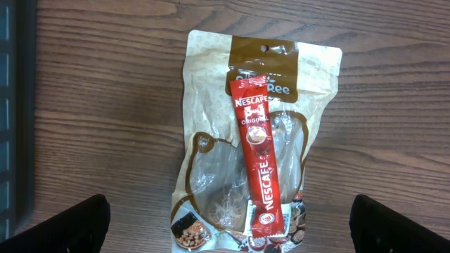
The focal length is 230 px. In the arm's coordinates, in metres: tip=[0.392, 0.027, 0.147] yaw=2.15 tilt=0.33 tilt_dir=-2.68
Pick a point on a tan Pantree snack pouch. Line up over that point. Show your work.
Tan Pantree snack pouch: at (227, 58)
Where the gripper would land: (219, 144)
Offset right in the image ≈ 0.008 m
Offset up in the image ≈ 0.083 m
Image right, in the arm's axes = (cos(yaw), sin(yaw)) = (cos(2.15), sin(2.15)) = (-0.547, 0.837)
Image up, in the arm's axes = (-sin(yaw), cos(yaw)) = (-0.837, -0.547)
Move = offset right · image right + offset up · image up = 0.008 · (-0.547, 0.837) + 0.083 · (-0.837, -0.547) = (-0.074, -0.039) m
Goal = tip + move = (0.392, 0.027) + (-0.074, -0.039) = (0.318, -0.012) m
Distance to move = √((-0.074)² + (-0.039)²) = 0.084 m
Lined up to begin with (within 0.02 m)? 0.084 ≥ 0.02, so no
